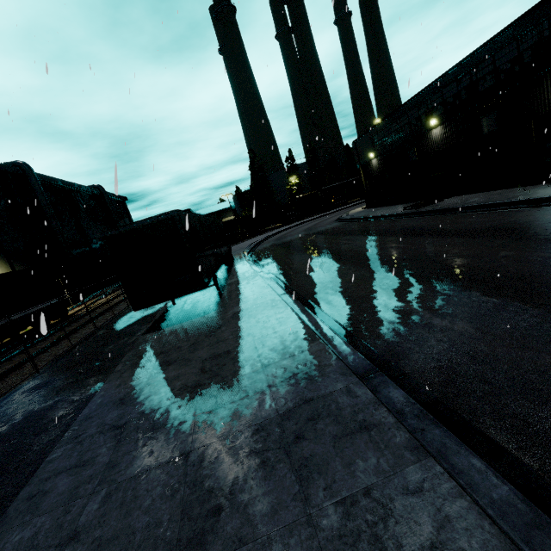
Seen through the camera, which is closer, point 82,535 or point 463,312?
point 82,535

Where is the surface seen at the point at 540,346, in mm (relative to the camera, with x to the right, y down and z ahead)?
(3752, 1007, 3904)

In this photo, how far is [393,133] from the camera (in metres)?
25.0

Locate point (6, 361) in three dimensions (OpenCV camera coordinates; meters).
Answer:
(-11.85, 3.77, 12.13)

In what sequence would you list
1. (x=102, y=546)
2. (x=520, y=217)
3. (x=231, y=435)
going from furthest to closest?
(x=520, y=217), (x=231, y=435), (x=102, y=546)

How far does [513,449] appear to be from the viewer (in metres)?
2.71

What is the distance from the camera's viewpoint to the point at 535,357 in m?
3.73

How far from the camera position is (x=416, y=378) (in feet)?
13.3

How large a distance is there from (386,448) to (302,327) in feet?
11.7

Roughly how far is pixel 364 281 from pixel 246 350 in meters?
4.80

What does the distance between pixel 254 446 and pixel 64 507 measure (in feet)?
8.02

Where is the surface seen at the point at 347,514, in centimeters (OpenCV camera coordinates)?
(62, 205, 236)

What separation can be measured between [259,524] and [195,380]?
10.8 ft

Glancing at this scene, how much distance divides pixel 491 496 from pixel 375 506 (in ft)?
2.92

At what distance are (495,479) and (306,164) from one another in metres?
76.7

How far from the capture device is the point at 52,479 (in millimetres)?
3934

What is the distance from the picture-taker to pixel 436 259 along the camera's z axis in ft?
28.9

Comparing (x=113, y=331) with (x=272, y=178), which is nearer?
(x=113, y=331)

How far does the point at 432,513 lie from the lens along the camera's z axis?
2186 millimetres

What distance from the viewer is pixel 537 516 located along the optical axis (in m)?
1.96

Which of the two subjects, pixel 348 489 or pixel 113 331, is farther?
pixel 113 331

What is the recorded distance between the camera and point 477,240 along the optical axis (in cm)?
942

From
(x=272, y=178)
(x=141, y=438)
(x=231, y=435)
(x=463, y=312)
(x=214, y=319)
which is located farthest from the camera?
(x=272, y=178)
